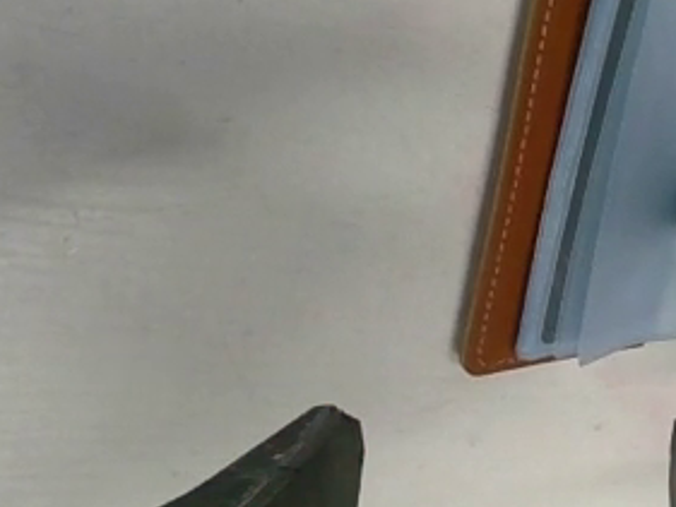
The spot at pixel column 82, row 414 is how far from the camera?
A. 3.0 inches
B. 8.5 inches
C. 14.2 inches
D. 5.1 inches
B

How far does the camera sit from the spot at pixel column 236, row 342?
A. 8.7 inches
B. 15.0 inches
A

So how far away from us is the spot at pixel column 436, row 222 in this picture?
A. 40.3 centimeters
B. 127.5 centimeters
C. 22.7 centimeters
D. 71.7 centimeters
C

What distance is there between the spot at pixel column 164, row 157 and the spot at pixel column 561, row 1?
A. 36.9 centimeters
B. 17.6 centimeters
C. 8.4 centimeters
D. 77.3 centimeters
C

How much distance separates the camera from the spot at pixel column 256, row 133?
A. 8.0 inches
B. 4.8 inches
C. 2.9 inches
A

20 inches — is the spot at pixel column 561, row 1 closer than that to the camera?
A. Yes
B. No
A

